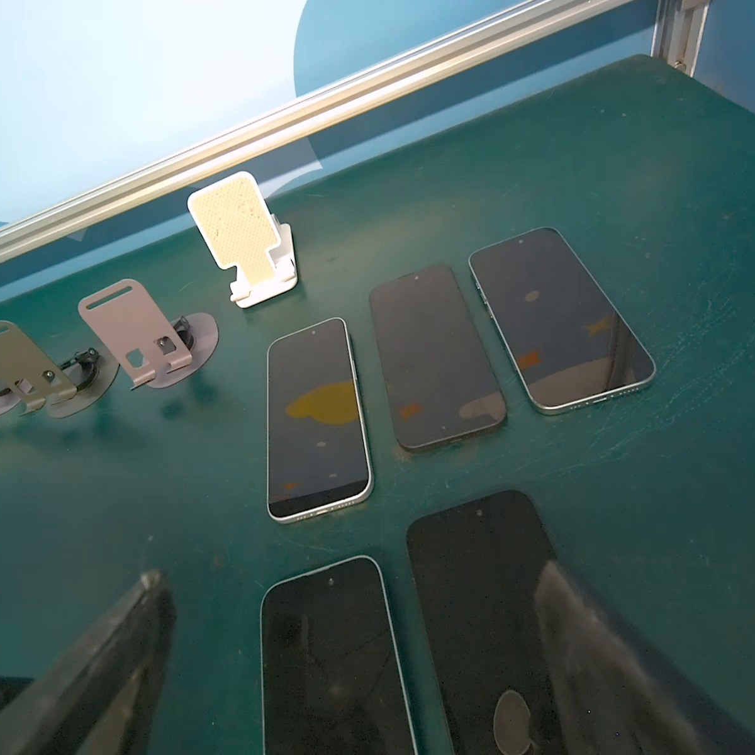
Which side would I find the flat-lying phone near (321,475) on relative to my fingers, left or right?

Left.

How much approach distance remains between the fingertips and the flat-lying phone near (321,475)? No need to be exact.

0.15 m.

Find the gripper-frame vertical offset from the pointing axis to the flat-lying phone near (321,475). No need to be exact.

Down by 0.11 m.

